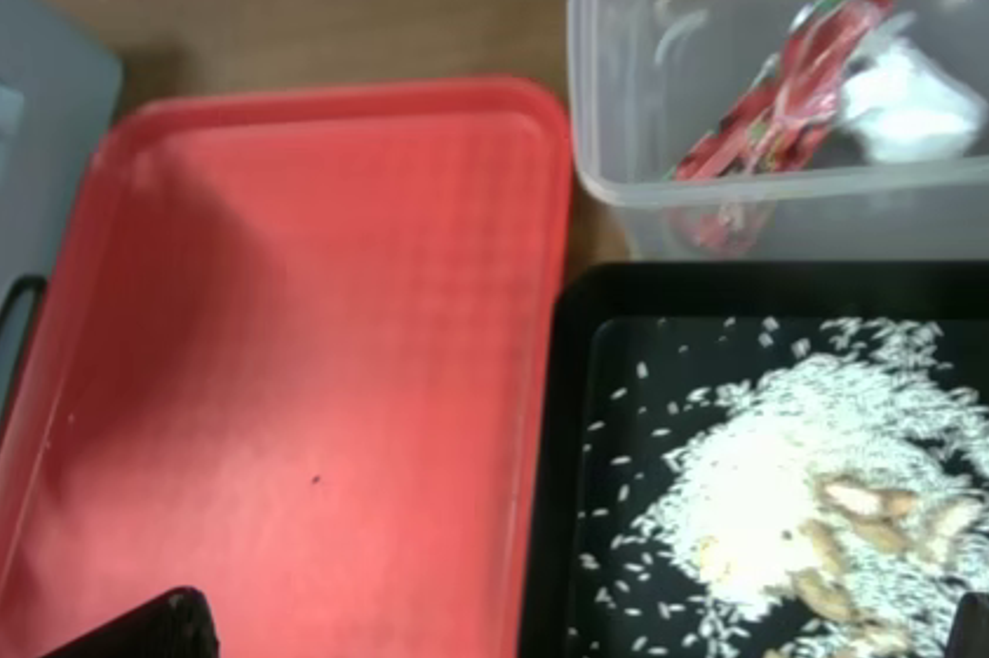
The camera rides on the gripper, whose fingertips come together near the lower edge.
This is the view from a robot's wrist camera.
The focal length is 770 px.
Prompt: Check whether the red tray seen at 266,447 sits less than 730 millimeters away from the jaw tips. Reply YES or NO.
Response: YES

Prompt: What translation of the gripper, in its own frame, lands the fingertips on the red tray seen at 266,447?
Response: left by 157 millimeters; down by 131 millimeters; forward by 250 millimeters

